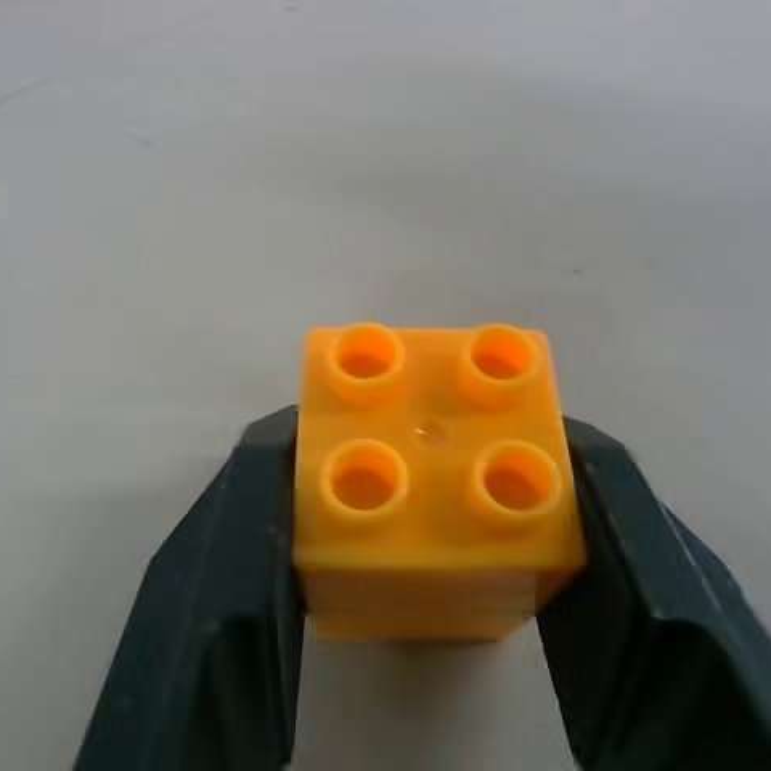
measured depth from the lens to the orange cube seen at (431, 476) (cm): 7.2
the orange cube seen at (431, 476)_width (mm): 31
